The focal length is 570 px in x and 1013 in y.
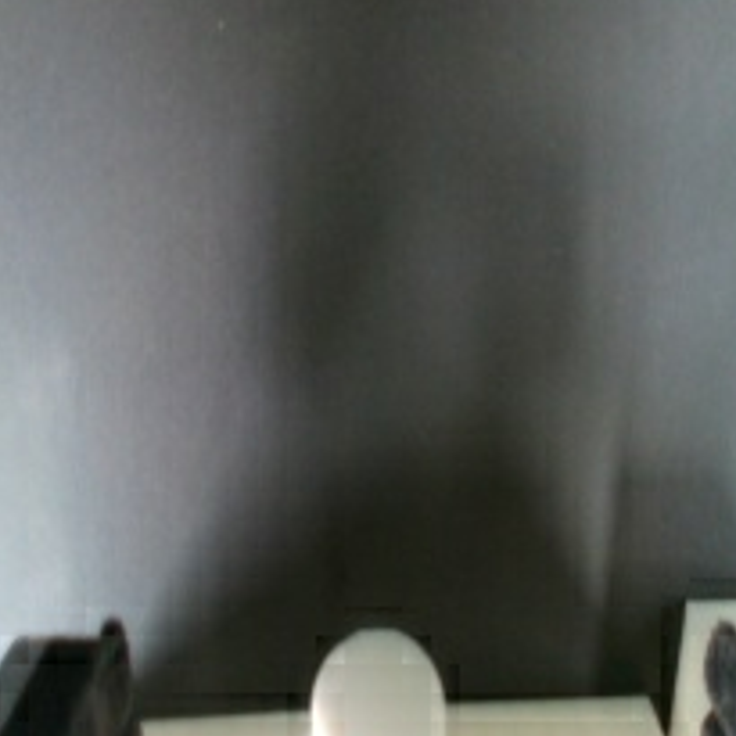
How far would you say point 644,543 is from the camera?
11.4cm

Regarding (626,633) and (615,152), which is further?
(626,633)

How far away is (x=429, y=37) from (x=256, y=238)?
0.115 ft

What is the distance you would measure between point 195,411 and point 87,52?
0.038 meters

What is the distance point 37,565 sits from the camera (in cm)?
11.2

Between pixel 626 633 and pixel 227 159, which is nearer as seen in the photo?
pixel 227 159

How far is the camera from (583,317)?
0.104m

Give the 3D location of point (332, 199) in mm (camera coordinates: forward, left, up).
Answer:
(99, 6, 17)

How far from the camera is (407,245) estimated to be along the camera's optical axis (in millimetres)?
101

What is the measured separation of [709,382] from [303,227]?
0.078 metres

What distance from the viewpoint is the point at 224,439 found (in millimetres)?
107

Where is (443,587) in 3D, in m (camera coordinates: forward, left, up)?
(0.115, -0.015, -0.025)

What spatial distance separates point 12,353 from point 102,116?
1.20 inches

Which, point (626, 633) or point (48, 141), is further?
point (626, 633)

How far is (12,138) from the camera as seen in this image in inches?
3.77

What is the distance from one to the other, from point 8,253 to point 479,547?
0.091 metres

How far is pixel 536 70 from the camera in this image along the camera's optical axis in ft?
0.312

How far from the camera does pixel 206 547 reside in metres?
0.112

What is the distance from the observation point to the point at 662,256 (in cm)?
10.2

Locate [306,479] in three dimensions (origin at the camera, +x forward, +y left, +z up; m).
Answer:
(0.109, 0.012, -0.012)

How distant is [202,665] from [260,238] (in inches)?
2.07
